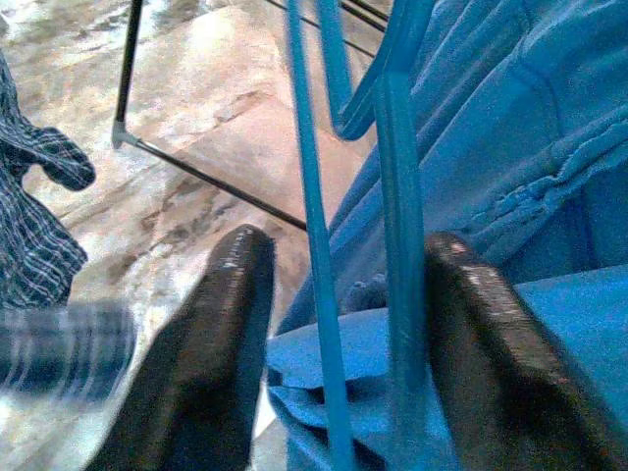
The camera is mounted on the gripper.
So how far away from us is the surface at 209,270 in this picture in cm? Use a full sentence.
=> From where the picture was taken, the surface at 209,270 is about 7.6 centimetres away.
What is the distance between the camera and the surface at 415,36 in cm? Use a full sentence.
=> The image puts the surface at 415,36 at a depth of 9.0 centimetres.
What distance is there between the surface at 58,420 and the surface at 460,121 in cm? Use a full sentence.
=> The vector from the surface at 58,420 to the surface at 460,121 has a length of 70.5 centimetres.
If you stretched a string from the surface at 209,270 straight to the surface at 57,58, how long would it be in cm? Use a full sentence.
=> Taking depth into account, the surface at 209,270 and the surface at 57,58 are 99.3 centimetres apart.
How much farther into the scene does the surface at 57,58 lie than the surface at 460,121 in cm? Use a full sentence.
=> With the surface at 460,121 set to zero depth, the surface at 57,58 sits at 64.7 centimetres.
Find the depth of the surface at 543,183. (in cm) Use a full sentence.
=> The image puts the surface at 543,183 at a depth of 12.9 centimetres.
